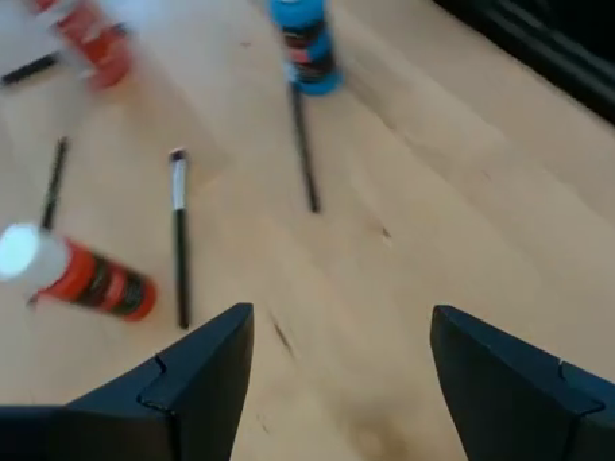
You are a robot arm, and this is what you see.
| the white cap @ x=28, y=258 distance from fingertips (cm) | 17 |
